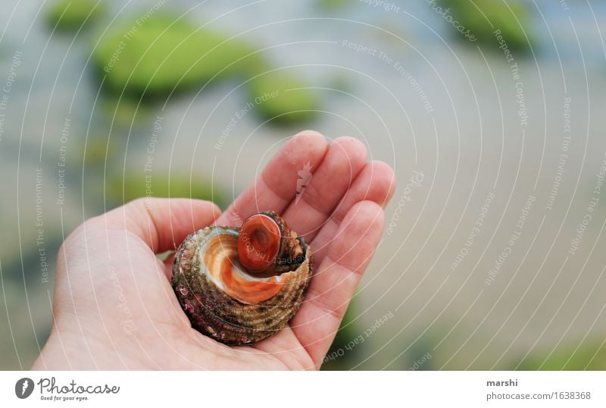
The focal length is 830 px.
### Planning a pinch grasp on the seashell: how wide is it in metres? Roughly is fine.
It measures about 0.05 meters.

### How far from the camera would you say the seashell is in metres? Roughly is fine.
That's 0.32 meters.

